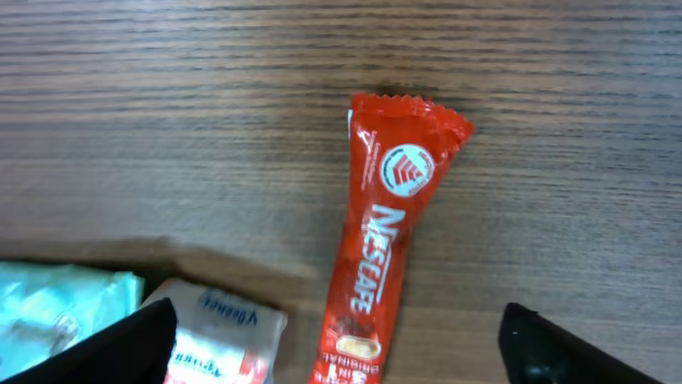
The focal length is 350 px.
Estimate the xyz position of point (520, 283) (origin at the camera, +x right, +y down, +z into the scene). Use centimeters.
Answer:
(6.9, 3.5, 13.6)

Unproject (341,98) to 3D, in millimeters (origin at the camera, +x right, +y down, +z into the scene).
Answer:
(0, -29, 107)

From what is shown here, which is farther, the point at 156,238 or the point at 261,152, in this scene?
the point at 156,238

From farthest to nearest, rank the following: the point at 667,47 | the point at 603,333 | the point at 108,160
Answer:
the point at 603,333, the point at 108,160, the point at 667,47

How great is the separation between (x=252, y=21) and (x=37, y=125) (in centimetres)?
8.7

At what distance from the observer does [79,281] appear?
0.448 feet

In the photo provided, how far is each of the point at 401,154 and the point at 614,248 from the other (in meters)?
0.091

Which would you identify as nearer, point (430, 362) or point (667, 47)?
point (667, 47)

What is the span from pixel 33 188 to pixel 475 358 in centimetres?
19.7

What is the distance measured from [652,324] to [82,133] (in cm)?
22.7

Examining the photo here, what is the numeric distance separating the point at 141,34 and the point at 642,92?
14.7 centimetres

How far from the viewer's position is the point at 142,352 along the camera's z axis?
3.10 inches

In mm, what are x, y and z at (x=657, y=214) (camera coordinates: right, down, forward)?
(105, 7, 117)

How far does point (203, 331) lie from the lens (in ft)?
0.427

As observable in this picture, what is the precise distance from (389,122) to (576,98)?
57mm

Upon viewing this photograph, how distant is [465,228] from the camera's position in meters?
0.126

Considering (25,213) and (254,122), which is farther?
(25,213)

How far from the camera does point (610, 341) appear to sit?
5.77 inches

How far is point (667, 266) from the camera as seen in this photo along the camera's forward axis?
127 mm

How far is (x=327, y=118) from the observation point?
0.111 metres

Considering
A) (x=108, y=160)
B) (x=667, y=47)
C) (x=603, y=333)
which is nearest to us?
(x=667, y=47)

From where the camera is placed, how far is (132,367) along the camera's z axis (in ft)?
0.250

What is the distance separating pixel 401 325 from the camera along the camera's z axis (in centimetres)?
15.1
